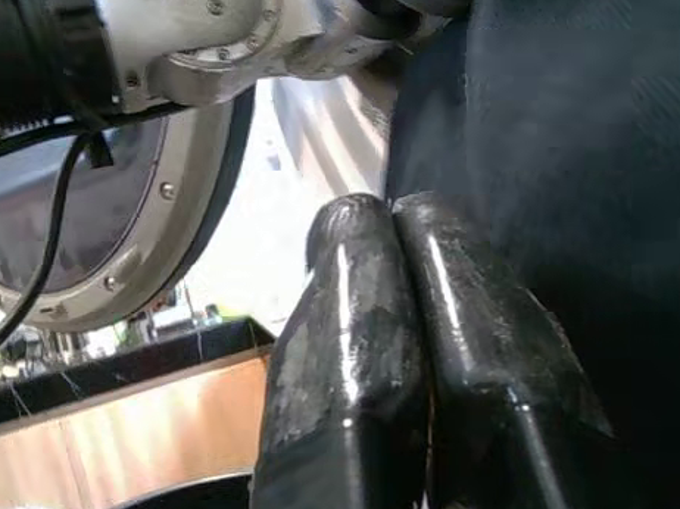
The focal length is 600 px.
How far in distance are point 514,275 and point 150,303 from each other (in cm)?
30.2

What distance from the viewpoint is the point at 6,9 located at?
18.1cm

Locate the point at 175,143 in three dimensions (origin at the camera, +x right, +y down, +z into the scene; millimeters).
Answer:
(-76, -51, 271)

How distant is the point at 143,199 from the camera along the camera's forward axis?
0.300 metres

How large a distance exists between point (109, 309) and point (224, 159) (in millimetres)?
126

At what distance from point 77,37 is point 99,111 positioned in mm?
29

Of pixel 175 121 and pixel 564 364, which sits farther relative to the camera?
pixel 175 121

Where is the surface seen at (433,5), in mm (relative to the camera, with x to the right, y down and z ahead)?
(29, -78, 179)

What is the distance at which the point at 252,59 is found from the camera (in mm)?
208

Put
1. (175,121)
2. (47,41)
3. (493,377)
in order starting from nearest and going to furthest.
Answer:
(493,377) → (47,41) → (175,121)

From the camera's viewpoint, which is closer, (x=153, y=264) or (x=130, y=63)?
(x=130, y=63)

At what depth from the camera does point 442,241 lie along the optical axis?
7.2cm

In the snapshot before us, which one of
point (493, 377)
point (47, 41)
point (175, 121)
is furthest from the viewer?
point (175, 121)

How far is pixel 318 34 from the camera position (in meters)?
0.210

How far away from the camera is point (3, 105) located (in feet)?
0.621

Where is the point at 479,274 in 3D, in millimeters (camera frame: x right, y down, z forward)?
(16, 2, 68)

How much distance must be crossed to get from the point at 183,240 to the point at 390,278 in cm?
25.5

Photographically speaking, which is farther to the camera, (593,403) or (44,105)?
(44,105)

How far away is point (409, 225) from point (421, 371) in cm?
2.3

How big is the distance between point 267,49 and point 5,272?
273mm

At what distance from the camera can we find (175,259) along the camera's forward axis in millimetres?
316

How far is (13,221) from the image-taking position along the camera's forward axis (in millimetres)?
376

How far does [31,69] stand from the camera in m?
0.188
